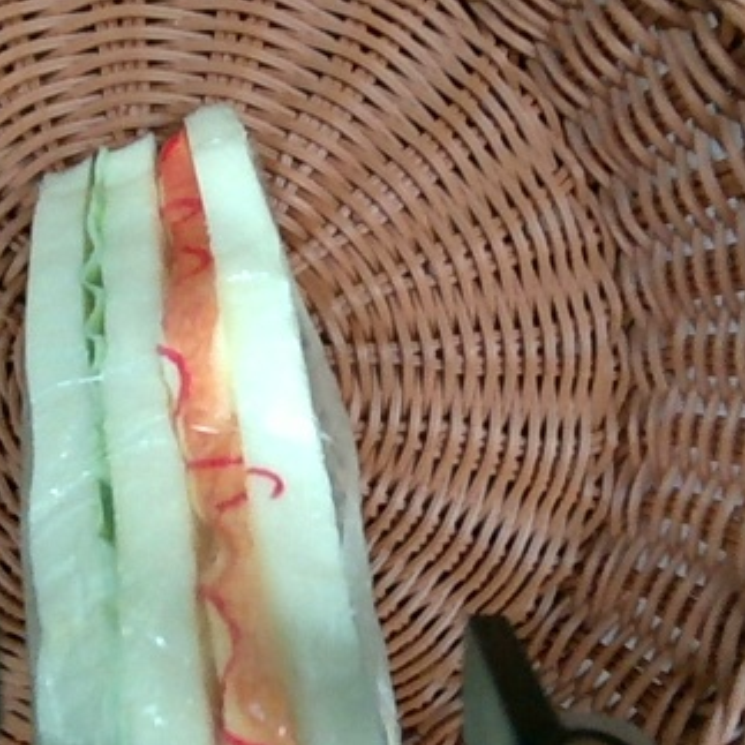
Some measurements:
Q1. To reach the sandwich at [194, 508], which way would the reddish-brown woven basket at [598, 204] need to slide across the image, right or left?
A1. left

Q2. To put the sandwich at [194, 508] at the reddish-brown woven basket at [598, 204], which way in the frame must it move? Answer with up or down.
A2. up

Q3. If someone dragged the sandwich at [194, 508] to the reddish-brown woven basket at [598, 204], would that drag bring the object closer to the camera or farther from it?
A3. farther

